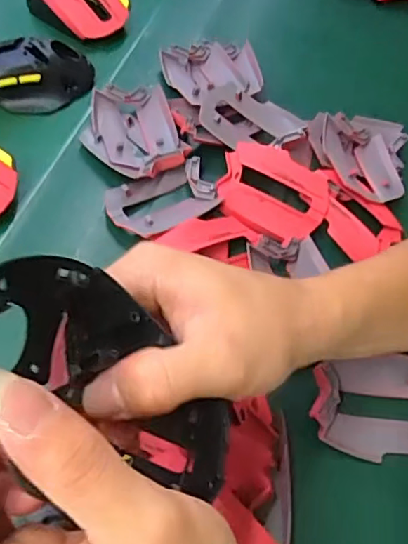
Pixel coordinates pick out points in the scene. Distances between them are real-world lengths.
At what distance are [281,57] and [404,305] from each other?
1.084ft

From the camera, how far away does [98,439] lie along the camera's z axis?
0.175 metres

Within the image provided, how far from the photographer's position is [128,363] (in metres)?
0.216

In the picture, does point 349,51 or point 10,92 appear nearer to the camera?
point 10,92

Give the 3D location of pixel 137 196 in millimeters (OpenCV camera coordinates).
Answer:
(-47, -56, 399)

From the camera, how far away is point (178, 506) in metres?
0.181

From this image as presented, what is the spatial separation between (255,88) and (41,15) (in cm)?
22.4

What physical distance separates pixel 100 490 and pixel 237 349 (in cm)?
7.5

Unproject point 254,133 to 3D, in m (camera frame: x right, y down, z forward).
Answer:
(0.041, -0.113, 0.440)

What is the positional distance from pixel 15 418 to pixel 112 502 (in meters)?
0.036

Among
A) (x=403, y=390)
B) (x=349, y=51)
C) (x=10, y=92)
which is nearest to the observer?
(x=403, y=390)

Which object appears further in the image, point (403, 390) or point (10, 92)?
point (10, 92)

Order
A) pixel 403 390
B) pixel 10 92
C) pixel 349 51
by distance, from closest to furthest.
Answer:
pixel 403 390, pixel 10 92, pixel 349 51

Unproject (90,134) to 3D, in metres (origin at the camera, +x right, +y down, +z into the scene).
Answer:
(-0.086, -0.106, 0.416)

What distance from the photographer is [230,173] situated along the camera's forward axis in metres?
0.405

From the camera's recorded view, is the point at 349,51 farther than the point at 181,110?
Yes

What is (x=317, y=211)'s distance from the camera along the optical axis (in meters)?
0.398

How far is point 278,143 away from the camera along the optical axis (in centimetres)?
42.7

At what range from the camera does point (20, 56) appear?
1.419ft

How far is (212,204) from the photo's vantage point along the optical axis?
1.324 feet

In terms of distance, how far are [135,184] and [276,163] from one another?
0.339ft

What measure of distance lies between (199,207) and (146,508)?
0.257 m

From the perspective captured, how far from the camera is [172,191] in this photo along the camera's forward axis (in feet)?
1.353
